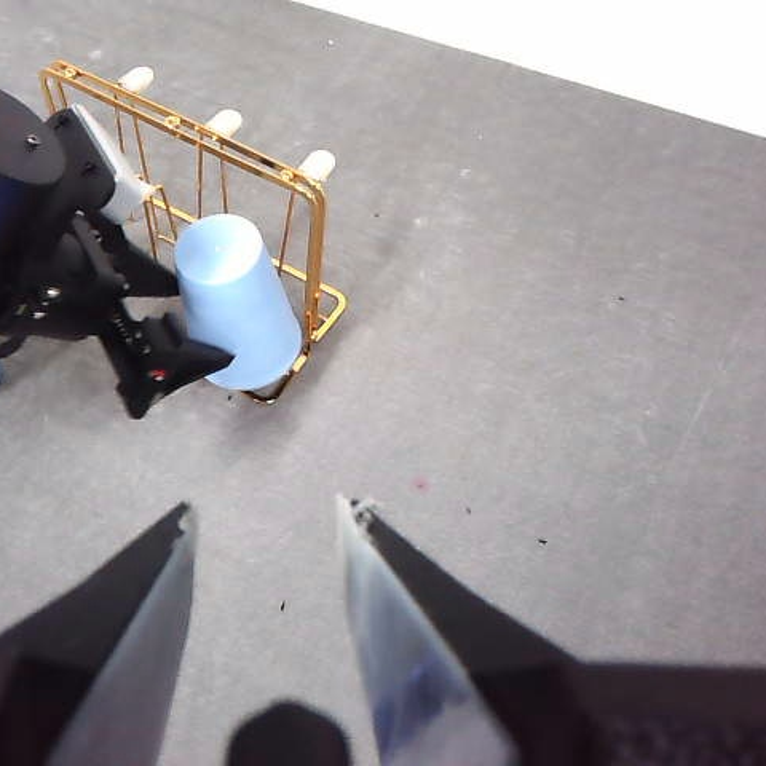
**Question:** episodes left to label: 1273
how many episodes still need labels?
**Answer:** There are 1273 episodes left to label.

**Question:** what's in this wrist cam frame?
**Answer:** A black robot gripper is at a light blue cup by a gold wire rack on a grey surface, with another gripper's open jaws in the foreground.

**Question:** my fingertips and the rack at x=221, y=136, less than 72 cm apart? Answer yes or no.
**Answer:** yes

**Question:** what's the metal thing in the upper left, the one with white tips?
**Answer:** A gold wire rack

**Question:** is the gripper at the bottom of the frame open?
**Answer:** Yes, it's open.

